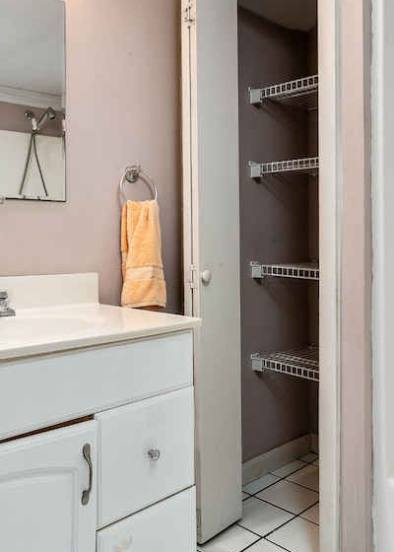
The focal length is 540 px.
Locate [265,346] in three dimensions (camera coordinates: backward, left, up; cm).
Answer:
(-251, -31, -32)

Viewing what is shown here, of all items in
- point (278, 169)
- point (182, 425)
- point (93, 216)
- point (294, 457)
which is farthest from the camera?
point (294, 457)

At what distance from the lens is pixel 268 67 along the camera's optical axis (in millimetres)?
2462

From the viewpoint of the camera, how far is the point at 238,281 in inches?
80.7

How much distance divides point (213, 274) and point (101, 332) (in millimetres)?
785

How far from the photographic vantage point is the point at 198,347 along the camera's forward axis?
1.89 m

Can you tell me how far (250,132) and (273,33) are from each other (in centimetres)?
53

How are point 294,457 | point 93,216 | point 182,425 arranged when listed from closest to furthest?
point 182,425 < point 93,216 < point 294,457

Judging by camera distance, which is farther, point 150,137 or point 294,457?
point 294,457

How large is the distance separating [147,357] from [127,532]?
1.36 feet

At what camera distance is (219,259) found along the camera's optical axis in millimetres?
1959

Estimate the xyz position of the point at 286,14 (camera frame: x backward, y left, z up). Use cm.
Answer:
(-247, -41, 121)

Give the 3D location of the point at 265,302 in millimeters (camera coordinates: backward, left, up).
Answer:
(-2491, -313, -119)

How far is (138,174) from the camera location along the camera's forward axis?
1.91m

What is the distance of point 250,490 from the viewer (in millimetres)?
2353

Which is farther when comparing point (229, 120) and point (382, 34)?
point (229, 120)

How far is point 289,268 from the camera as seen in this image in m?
2.18

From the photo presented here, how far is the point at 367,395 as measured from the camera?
5.32 ft

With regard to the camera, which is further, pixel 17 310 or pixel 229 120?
pixel 229 120

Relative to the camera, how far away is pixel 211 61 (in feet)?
6.22

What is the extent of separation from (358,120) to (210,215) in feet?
1.95

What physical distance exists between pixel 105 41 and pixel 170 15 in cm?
35

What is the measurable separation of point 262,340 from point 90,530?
1411 millimetres
